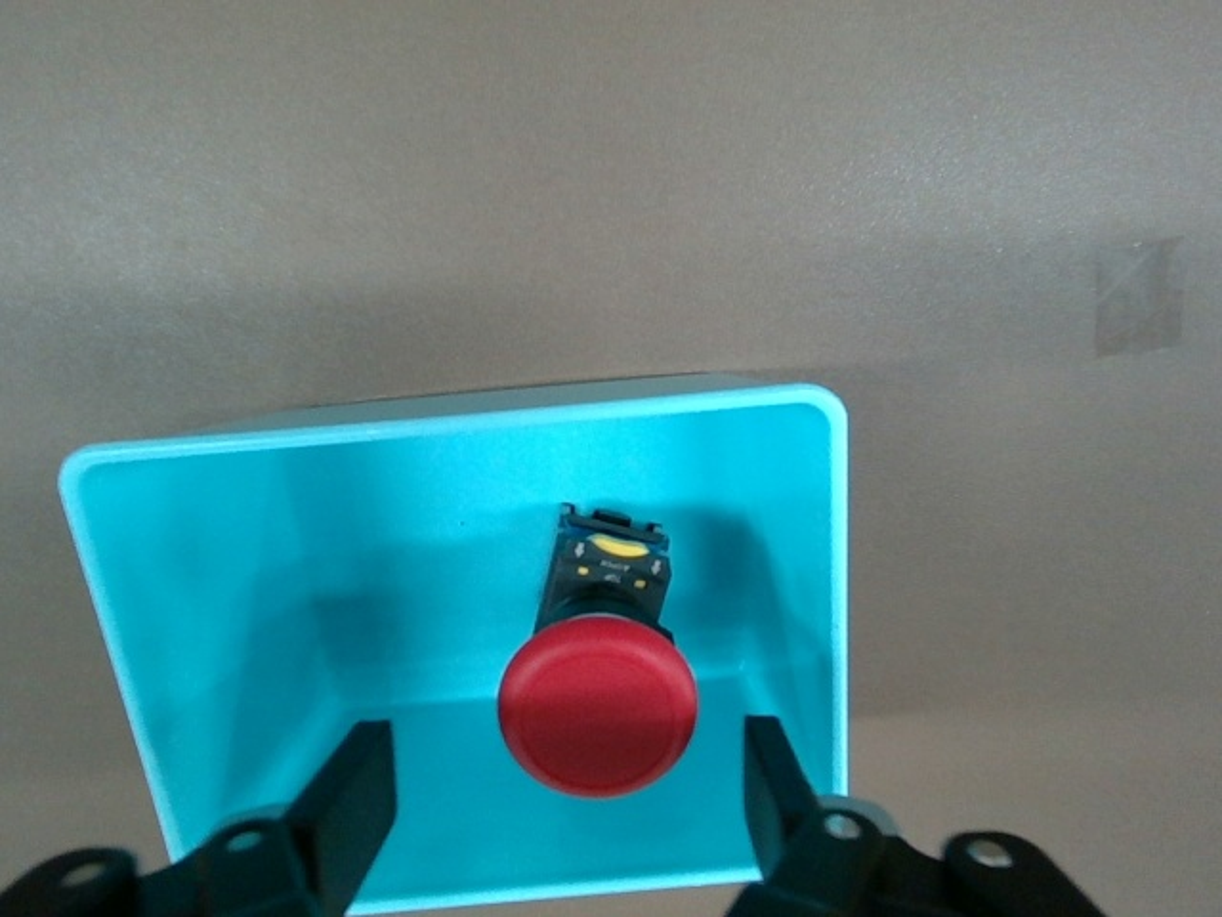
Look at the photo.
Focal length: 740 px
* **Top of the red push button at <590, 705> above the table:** 3.1 inches
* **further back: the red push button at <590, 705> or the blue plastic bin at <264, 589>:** the blue plastic bin
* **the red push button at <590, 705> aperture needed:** 1.5 inches
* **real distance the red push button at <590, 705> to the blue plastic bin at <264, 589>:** 4.0 inches
